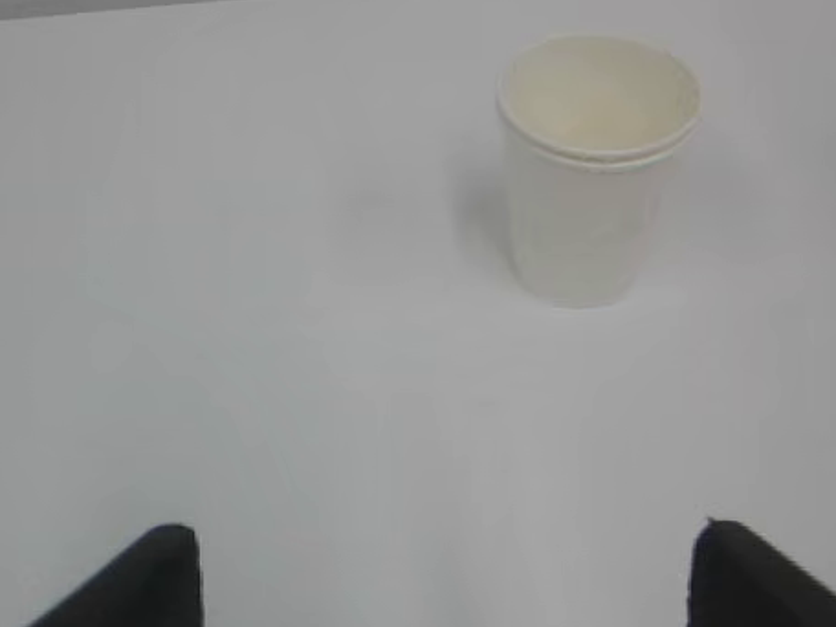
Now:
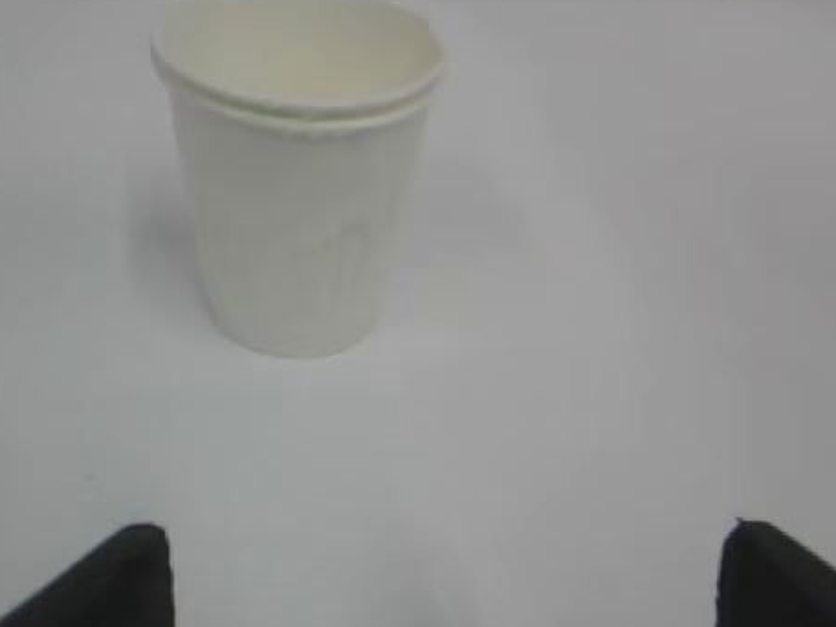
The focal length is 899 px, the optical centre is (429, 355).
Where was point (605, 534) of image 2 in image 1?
[798, 445]
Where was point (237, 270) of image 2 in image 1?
[538, 249]
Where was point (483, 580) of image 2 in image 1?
[708, 471]
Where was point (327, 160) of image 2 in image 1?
[613, 185]
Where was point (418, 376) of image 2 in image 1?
[662, 324]
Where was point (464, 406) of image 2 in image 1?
[697, 347]
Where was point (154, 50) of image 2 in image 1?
[499, 111]
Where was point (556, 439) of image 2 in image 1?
[765, 375]
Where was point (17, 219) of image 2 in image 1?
[372, 197]
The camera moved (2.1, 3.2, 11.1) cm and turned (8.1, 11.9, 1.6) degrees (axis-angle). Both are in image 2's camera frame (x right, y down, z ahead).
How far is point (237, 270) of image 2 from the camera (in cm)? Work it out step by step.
Same point in image 1: (538, 249)
Lens distortion: small
Corrected for the turn = (538, 249) rotated by (-8.1, -11.9, -1.6) degrees = (349, 377)
Parallax in x = 349 - 237 = 112 px
Pixels from centre = 349 - 429 = -80 px
Depth = (focal length · move right - pixels from centre · move ahead) / parallax = (899 · 2.1 - (-80) · 11.1) / 112 = (1887.9 - (-888)) / 112 = 2775.9 / 112 = 24.8 cm
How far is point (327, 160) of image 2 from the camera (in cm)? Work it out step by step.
Same point in image 1: (613, 185)
Lens distortion: small
Corrected for the turn = (613, 185) rotated by (-8.1, -11.9, -1.6) degrees = (419, 314)
Parallax in y = 314 - 160 = 154 px
Pixels from centre = 314 - 355 = -41 px
Depth = (focal length · move down - pixels from centre · move ahead) / parallax = (899 · 3.2 - (-41) · 11.1) / 154 = (2876.8 - (-455.1)) / 154 = 3331.9 / 154 = 21.6 cm
